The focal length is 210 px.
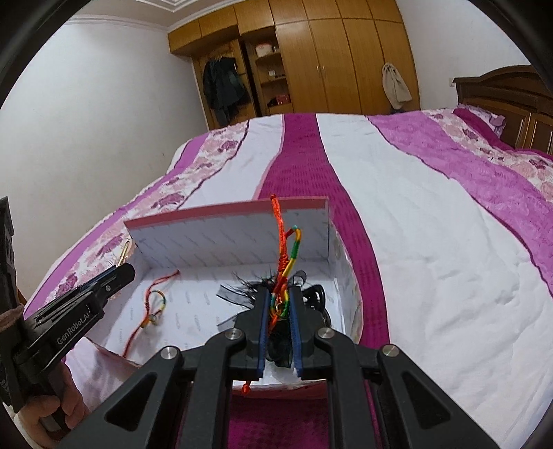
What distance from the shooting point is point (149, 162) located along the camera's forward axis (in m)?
1.80

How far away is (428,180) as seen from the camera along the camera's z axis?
36.9 centimetres

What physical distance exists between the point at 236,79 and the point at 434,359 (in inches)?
121.72

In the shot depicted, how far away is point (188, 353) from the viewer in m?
0.07

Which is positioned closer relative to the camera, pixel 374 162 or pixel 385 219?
pixel 385 219

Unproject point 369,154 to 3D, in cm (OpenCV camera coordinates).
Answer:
(29.1, -26.4, 58.1)

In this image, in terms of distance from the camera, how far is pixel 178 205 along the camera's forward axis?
1.604 feet

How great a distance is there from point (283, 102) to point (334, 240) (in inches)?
104.84

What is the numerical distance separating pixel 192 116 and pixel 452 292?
3195mm

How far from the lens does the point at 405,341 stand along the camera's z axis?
5.39 inches

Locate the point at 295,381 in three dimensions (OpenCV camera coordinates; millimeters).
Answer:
(14, 109, 136)

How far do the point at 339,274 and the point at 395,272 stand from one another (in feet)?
0.22

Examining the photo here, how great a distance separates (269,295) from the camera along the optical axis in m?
0.11

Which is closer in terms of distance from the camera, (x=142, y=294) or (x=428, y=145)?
(x=142, y=294)

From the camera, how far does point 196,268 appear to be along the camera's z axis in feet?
0.90

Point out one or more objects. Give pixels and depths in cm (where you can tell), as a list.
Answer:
- red multicoloured cord bracelet (287, 256)
- wooden wardrobe (332, 62): 169.1 cm

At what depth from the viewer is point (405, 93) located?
164.7cm

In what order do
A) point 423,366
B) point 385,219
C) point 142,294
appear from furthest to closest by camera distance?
point 385,219
point 142,294
point 423,366
